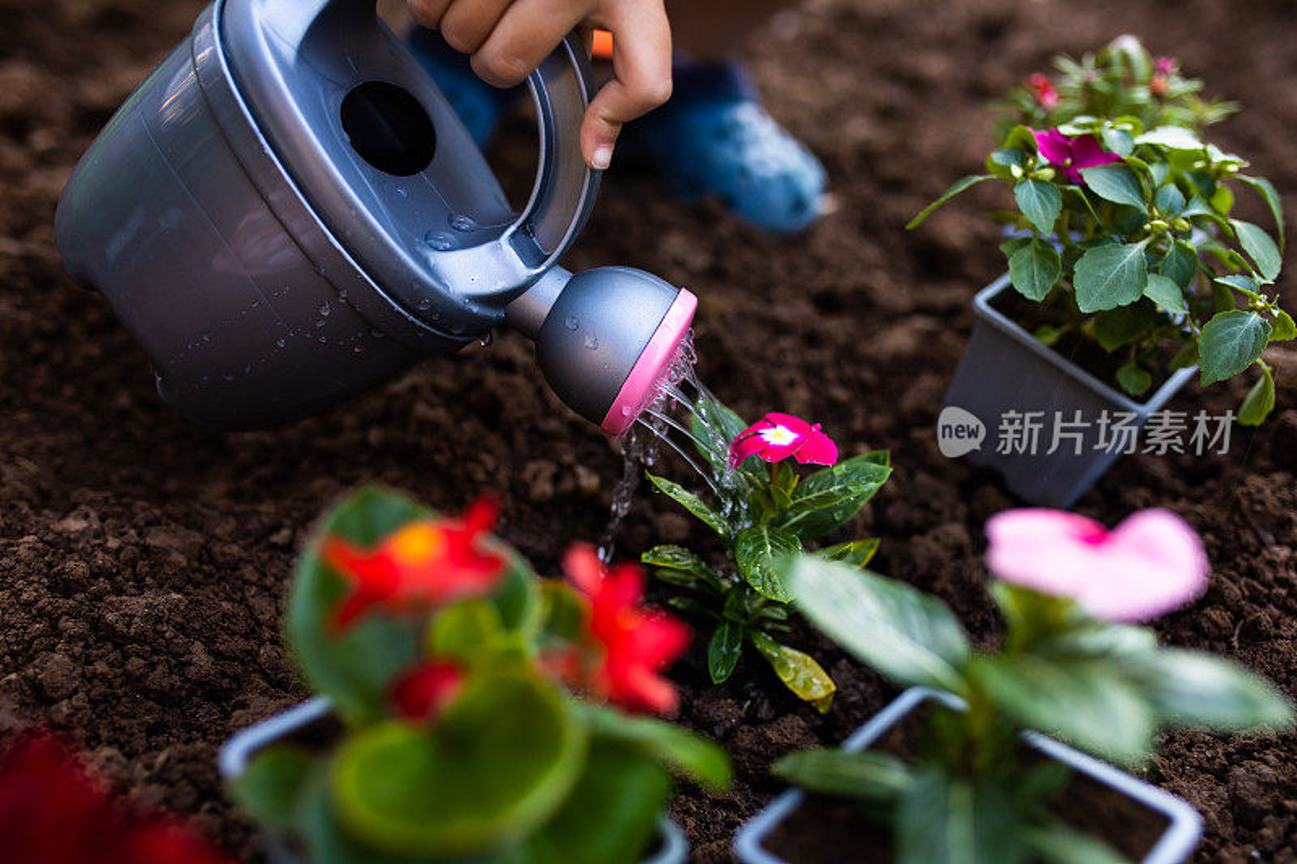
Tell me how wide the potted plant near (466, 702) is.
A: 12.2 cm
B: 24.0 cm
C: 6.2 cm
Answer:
A
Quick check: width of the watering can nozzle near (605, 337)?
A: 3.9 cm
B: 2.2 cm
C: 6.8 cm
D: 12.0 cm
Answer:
C
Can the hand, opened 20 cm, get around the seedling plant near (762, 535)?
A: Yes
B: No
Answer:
A
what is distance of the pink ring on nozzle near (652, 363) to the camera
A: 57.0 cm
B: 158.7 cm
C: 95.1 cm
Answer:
A
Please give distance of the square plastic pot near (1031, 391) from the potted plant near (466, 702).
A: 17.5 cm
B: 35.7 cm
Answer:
B
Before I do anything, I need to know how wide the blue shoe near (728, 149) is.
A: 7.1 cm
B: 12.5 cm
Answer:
A
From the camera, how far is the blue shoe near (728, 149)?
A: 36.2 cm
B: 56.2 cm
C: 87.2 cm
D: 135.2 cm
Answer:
C
